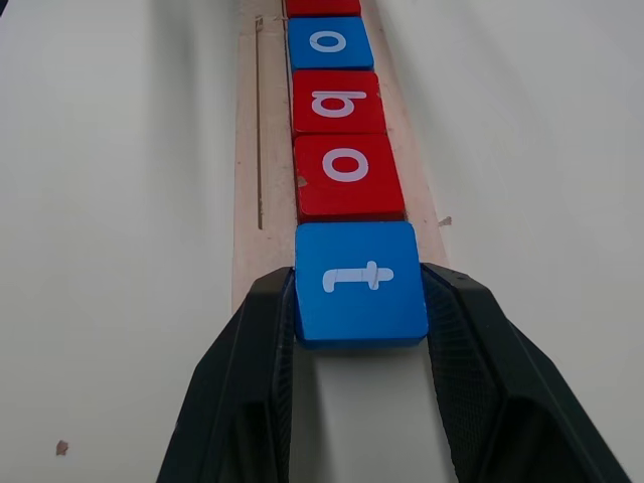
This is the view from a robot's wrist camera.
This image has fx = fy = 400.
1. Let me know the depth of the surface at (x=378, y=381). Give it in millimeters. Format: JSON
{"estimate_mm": 95}
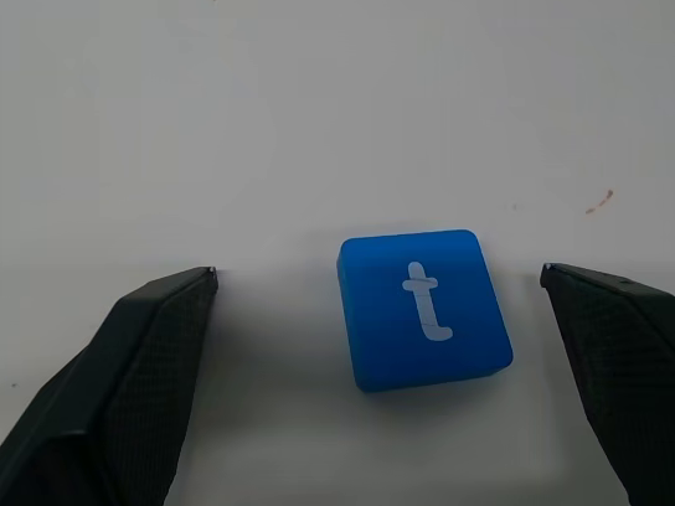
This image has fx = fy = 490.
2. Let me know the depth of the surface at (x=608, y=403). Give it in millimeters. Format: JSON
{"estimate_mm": 80}
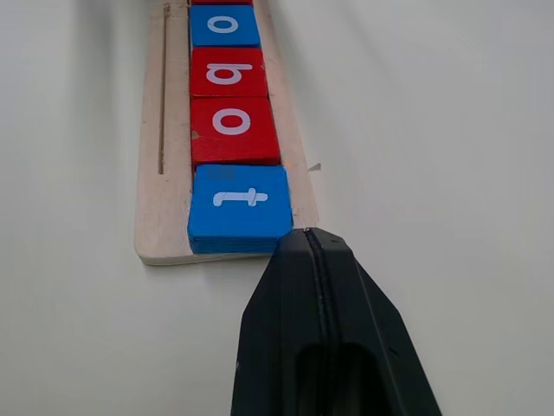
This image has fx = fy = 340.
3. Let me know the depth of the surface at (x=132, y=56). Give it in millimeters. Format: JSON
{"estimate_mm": 144}
